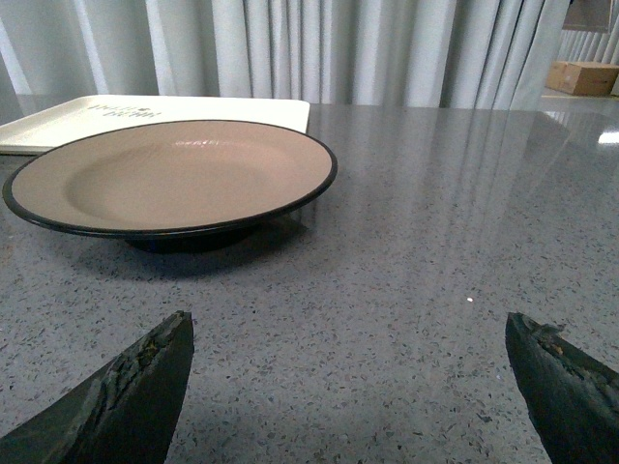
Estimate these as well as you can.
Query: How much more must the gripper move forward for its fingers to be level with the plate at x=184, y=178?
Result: approximately 0.232 metres
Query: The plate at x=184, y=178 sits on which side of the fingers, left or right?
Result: left
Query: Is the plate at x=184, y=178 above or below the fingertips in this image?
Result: above
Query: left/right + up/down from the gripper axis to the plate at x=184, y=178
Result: left by 0.116 metres; down by 0.051 metres
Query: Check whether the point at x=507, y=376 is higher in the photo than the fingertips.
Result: no
